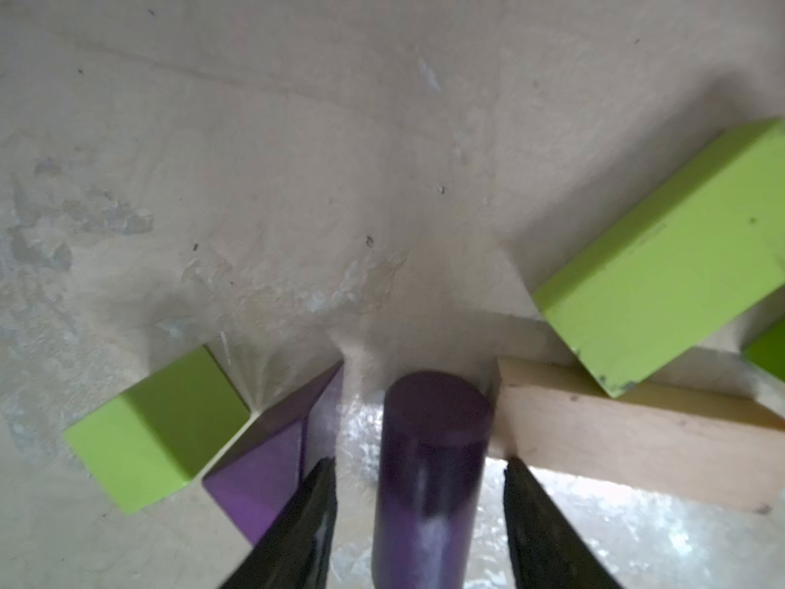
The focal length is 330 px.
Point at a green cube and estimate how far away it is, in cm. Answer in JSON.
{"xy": [150, 438], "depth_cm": 9.0}
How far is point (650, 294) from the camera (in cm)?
7.5
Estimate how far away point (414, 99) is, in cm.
8.7
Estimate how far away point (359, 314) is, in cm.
10.4
